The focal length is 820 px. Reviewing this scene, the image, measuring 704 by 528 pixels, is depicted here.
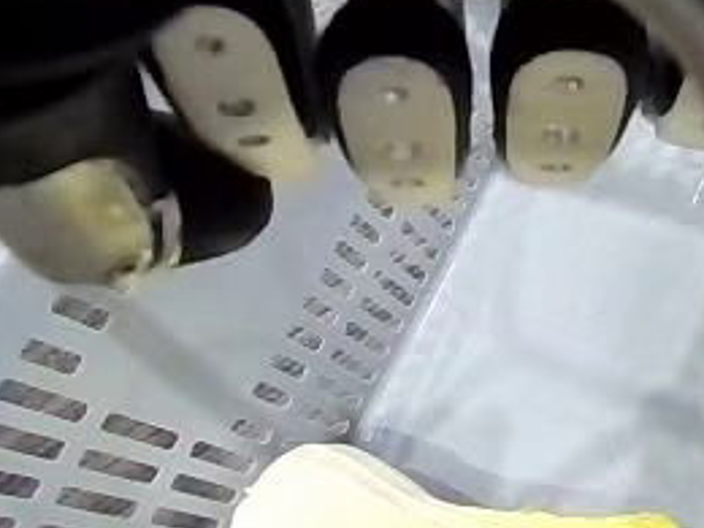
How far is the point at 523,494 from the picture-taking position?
341 millimetres

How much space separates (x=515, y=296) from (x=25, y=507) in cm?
21.1

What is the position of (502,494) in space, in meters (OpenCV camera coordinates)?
(0.063, 0.096, 0.345)

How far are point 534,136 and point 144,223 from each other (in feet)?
0.157

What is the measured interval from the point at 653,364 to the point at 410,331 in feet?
0.366

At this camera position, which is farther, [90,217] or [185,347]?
[185,347]

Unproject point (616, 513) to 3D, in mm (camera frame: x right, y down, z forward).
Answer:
(103, 96, 317)

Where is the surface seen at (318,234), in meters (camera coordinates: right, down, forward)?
(-0.013, -0.012, 0.325)

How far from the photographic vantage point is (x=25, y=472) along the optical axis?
0.270 metres

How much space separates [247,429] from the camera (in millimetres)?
330

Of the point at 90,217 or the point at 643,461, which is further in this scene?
the point at 643,461

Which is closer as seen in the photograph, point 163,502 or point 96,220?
point 96,220

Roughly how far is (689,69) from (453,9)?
0.128 feet

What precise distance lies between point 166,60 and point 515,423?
29.4 centimetres

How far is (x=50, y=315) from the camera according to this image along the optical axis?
0.261 meters

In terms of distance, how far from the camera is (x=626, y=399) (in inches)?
12.99

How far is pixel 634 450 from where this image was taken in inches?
12.67

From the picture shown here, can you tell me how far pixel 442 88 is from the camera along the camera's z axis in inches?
3.55

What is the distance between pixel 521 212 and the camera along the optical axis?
38.0cm

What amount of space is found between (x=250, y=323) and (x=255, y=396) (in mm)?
32

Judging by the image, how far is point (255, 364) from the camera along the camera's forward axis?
32.3 cm
